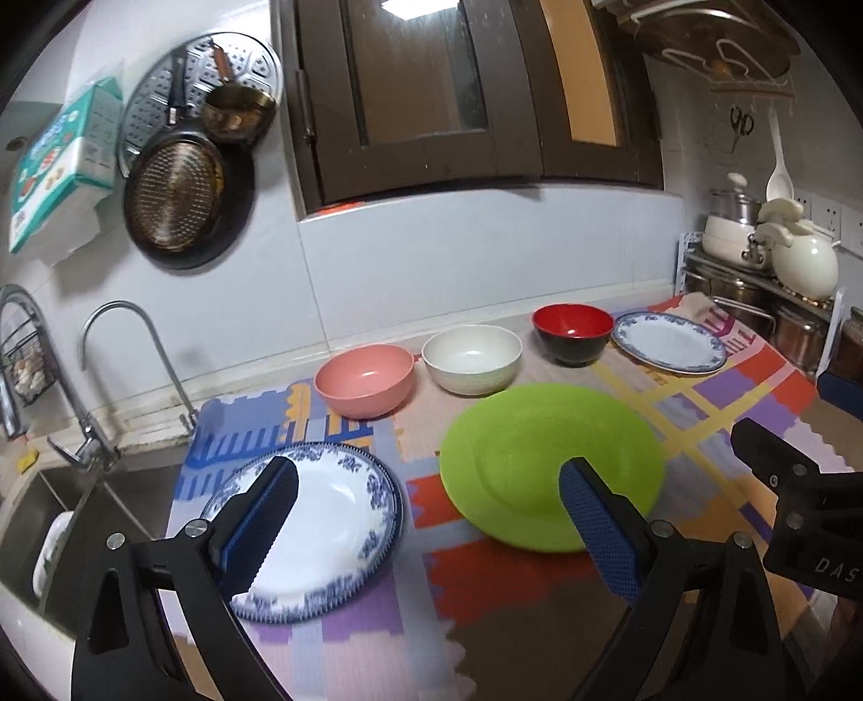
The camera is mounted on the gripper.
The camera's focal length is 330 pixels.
Query: Give the pixel coordinates of a green plate.
Result: x=550, y=463
Query: Give the pixel coordinates of a blue-rimmed white plate.
Result: x=318, y=534
Query: please estimate depth for the pink bowl
Result: It's about 458 mm away.
Query: Where in the image do you see a white bowl, and how far from the camera (in millimetres)?
Result: x=472, y=358, 472 mm
